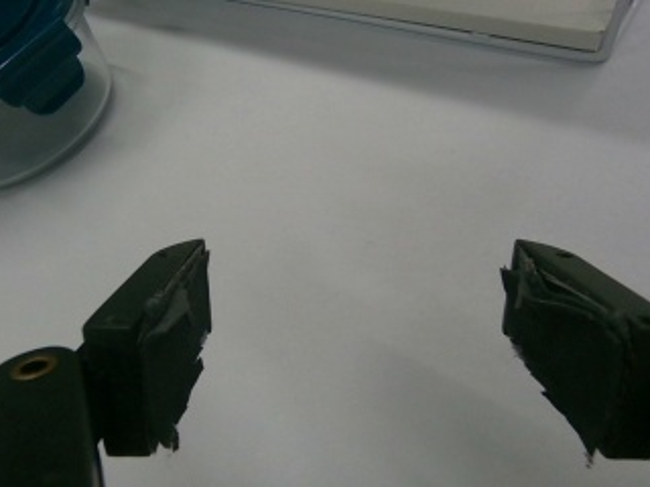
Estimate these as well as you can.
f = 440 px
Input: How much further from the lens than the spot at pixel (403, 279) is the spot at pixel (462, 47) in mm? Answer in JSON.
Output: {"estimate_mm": 66}
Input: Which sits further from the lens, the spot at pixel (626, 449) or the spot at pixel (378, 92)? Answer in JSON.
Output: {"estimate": "spot at pixel (378, 92)"}
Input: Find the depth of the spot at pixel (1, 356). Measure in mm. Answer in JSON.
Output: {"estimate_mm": 193}
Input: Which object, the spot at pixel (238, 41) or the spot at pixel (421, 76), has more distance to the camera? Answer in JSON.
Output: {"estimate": "spot at pixel (238, 41)"}
